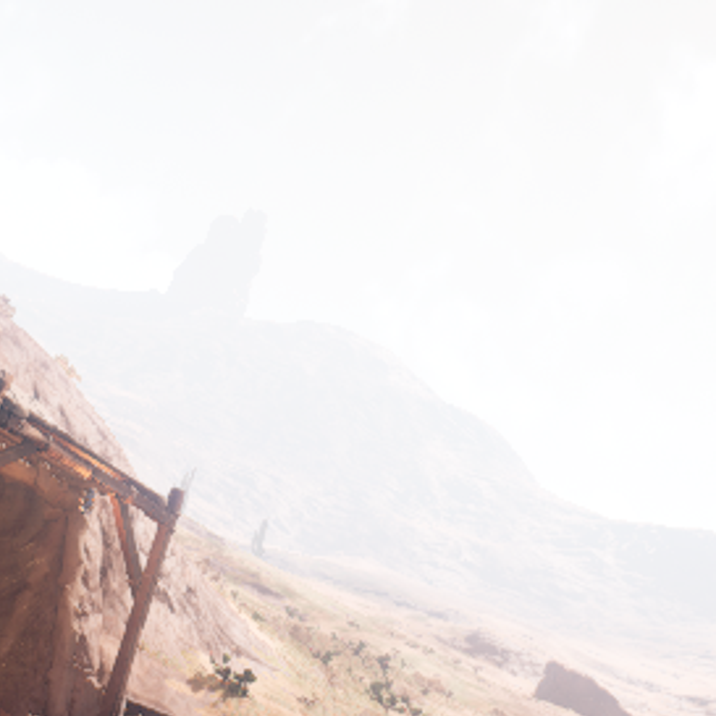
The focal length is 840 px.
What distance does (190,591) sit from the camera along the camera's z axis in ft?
68.4

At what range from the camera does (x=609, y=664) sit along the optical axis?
7897 cm

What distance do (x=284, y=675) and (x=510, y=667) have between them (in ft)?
156

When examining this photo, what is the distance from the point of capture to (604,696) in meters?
58.2

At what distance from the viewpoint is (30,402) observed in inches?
697

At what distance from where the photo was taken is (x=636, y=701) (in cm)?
6987

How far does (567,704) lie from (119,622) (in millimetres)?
45747

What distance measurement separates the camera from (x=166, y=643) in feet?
60.4

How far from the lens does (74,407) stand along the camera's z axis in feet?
65.6

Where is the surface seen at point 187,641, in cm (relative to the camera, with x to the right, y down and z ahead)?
(-382, 584, 1942)

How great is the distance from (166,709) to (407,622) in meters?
53.3

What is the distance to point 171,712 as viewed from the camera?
1668 centimetres

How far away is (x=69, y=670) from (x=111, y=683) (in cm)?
84

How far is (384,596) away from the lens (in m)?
79.1

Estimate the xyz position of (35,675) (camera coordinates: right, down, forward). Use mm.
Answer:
(-5925, 5520, 16057)

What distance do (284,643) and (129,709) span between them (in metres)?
12.0

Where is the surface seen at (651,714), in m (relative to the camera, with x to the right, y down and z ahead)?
(19.90, 23.67, 67.92)

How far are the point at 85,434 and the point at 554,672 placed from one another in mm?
46597
